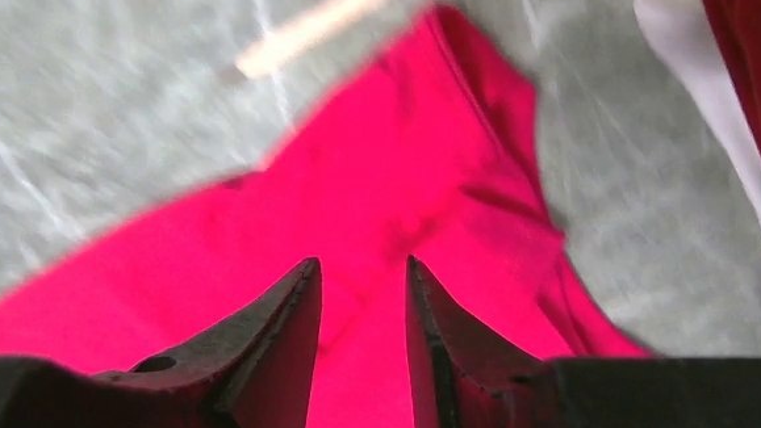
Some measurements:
Would cropping away the left half of this picture keep the part of the darker red t-shirt @ (737, 13) in view?
[1] no
[2] yes
Answer: [2]
If only the left half of the picture were blacked out, would the darker red t-shirt @ (737, 13) be mostly blacked out too?
[1] yes
[2] no
Answer: [2]
